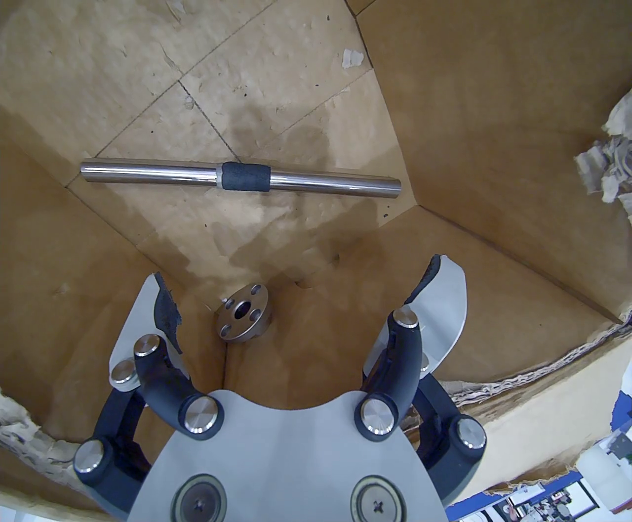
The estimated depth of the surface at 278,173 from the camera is 0.52 m.
